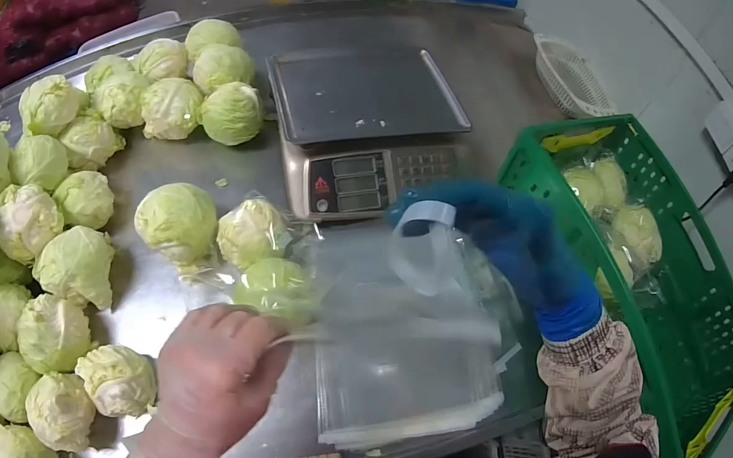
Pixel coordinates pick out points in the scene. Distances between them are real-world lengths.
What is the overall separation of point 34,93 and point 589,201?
106.8 centimetres

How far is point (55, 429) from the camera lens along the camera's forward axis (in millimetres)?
333

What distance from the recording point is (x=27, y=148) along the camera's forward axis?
17.84 inches

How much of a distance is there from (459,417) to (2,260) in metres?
0.828

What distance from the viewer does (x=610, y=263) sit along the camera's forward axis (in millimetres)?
460

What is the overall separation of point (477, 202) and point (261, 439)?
46.5cm

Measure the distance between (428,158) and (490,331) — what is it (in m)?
0.318

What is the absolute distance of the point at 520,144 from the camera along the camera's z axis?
0.580 metres

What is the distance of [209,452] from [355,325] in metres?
0.380

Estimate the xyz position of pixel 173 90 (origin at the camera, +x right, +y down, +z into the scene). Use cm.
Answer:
(-33.7, -27.0, 61.2)

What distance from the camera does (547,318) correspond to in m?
0.277

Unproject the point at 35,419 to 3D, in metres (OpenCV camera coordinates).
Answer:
(-0.448, 0.257, 0.332)

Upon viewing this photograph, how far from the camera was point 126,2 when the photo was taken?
68.40 inches

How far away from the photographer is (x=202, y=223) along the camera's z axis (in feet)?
1.755

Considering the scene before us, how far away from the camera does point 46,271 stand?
438 mm

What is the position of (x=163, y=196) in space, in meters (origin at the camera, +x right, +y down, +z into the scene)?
(-0.295, -0.055, 0.509)

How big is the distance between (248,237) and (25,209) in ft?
1.207

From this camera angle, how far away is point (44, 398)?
342mm
